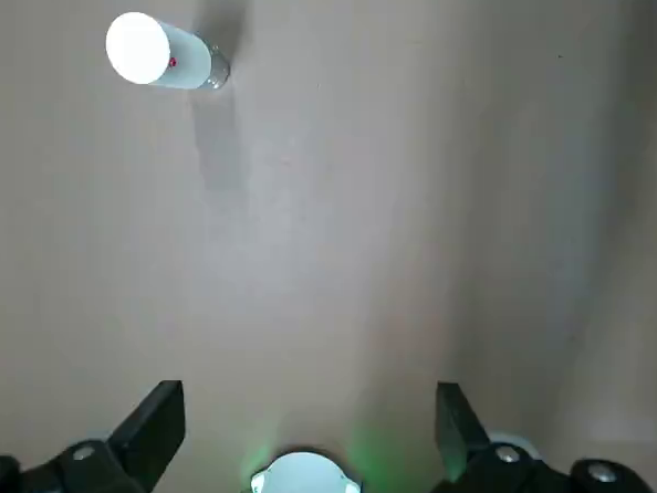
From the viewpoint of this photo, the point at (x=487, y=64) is 53 centimeters away.
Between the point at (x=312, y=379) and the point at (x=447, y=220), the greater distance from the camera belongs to the point at (x=312, y=379).
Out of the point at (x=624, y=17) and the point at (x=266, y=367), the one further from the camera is the point at (x=266, y=367).
